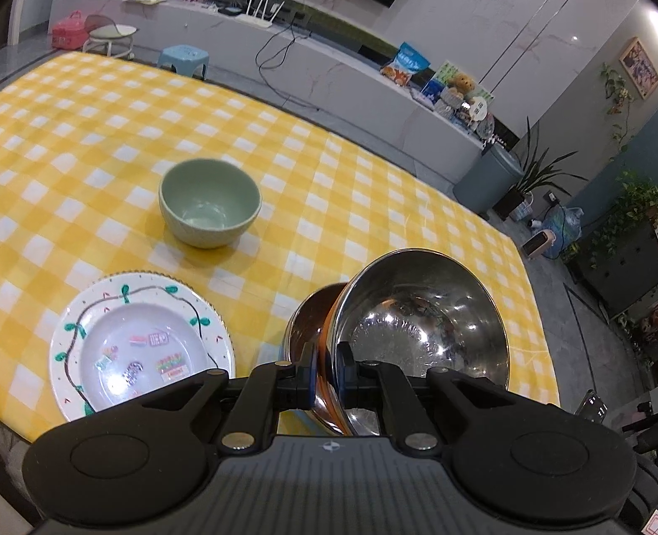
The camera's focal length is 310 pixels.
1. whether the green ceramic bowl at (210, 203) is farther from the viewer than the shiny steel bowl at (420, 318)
yes
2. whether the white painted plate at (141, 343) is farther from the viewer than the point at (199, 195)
no
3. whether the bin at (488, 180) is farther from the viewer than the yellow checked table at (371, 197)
yes
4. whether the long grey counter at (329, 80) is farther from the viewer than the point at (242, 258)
yes
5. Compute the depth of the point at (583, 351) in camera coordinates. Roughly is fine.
148cm
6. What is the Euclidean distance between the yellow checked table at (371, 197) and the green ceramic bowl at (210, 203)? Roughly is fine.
24cm
